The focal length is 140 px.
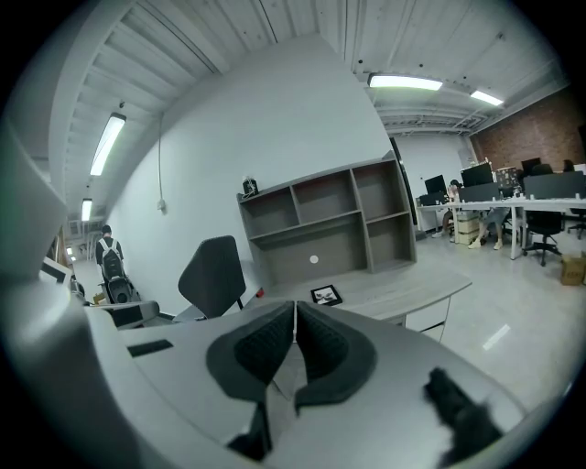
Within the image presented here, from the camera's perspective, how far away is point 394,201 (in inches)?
27.58

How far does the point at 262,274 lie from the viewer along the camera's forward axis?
790mm

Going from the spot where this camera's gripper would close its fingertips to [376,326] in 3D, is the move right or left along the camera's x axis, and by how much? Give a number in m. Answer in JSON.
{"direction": "right", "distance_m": 0.050}

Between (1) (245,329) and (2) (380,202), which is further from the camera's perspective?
(2) (380,202)

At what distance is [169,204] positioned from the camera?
3.356 feet

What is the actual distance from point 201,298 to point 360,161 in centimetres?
109.9

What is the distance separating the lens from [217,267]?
2.105ft

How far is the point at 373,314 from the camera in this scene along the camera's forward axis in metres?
0.39

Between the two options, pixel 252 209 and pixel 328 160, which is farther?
pixel 252 209

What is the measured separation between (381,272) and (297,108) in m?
1.13

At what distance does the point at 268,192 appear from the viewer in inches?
27.39

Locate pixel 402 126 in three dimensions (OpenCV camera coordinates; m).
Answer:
(2.783, -2.811, 2.517)

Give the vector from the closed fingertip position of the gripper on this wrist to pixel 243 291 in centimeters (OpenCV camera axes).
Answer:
(-35.1, 33.7, 75.7)

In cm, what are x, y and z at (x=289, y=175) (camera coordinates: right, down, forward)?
(-3.7, -35.7, 79.8)

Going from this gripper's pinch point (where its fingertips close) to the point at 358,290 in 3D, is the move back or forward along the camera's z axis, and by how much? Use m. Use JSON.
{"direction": "forward", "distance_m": 0.449}

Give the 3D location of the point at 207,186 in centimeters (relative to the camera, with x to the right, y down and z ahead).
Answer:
(-67.4, -36.5, 91.6)

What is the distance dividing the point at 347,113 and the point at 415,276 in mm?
1008

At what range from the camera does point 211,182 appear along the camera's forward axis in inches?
35.62

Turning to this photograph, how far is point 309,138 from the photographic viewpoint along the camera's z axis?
29.57 inches

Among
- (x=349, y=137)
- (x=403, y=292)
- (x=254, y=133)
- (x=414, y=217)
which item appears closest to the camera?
(x=403, y=292)

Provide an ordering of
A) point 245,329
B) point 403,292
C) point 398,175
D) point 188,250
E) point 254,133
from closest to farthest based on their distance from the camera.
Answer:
point 245,329 → point 403,292 → point 398,175 → point 254,133 → point 188,250

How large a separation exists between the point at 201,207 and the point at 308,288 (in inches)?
38.13

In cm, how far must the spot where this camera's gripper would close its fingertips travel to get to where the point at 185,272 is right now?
62.7

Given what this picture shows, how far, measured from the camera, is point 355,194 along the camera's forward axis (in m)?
0.65

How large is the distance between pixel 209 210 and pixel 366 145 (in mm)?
1162

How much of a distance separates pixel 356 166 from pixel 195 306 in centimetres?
100.7

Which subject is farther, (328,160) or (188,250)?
(188,250)
